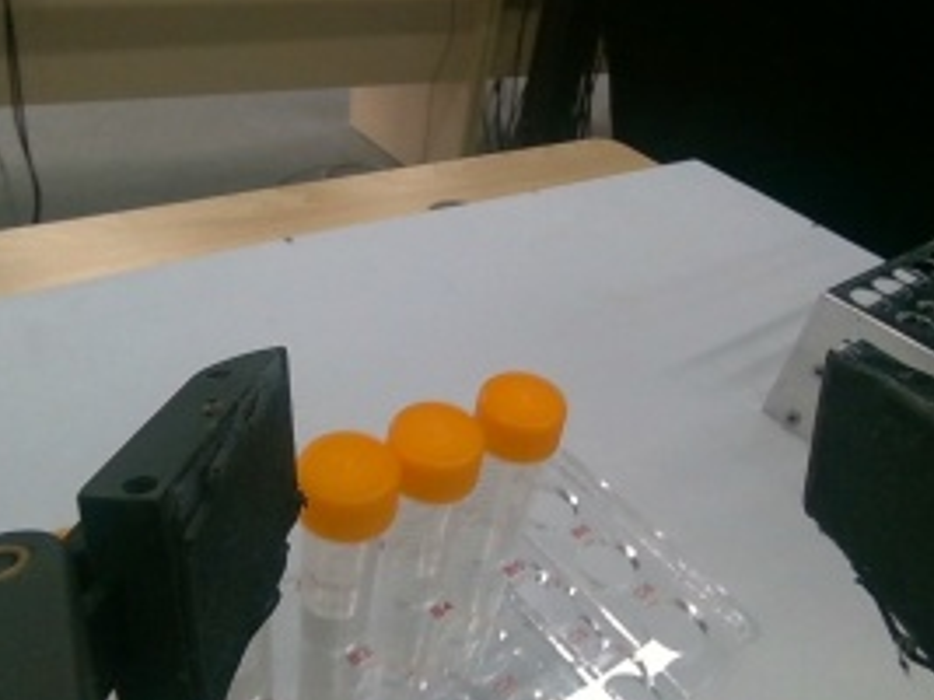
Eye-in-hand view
What does the orange cap near (435, 442) measure across, in cm? Digits only.
1.7
How far does the camera sit from the orange cap near (435, 442), in cm? Digits only.
15.8
